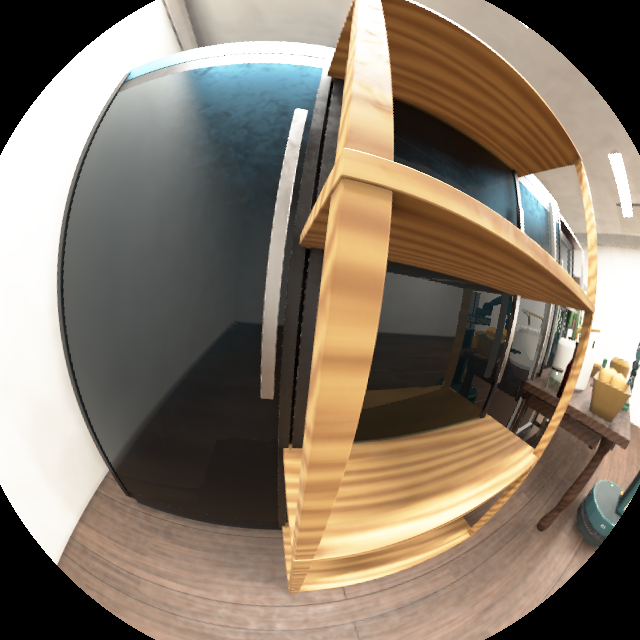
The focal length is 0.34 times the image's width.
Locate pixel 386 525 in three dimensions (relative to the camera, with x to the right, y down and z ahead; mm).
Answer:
(143, 442, 301)

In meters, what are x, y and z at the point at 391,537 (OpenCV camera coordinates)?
(0.147, 0.448, 0.268)

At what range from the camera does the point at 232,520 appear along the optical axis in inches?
24.60

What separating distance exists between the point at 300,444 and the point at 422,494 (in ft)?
1.20

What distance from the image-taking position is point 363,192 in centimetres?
12.1

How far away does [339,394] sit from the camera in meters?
0.15

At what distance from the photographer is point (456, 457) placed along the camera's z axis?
19.57 inches

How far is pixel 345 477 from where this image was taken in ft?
1.49

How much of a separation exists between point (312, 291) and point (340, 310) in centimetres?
33.9

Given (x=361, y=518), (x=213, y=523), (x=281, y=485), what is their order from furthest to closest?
(x=213, y=523) > (x=281, y=485) > (x=361, y=518)

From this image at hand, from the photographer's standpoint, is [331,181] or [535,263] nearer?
[331,181]

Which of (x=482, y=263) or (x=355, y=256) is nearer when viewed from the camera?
(x=355, y=256)

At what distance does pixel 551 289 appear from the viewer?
0.26 m

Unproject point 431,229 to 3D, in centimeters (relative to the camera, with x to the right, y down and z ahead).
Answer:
(11.3, -9.2, 18.6)

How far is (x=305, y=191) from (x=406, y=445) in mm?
771

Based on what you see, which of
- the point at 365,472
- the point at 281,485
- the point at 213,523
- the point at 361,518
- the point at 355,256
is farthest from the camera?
the point at 213,523

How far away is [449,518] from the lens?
287mm

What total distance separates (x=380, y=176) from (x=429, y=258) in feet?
0.94

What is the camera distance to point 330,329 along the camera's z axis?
0.443 feet

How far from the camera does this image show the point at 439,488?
38.8 centimetres

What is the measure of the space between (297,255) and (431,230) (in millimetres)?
307

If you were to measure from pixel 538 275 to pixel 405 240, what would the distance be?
23.7cm

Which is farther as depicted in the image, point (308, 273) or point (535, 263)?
point (308, 273)
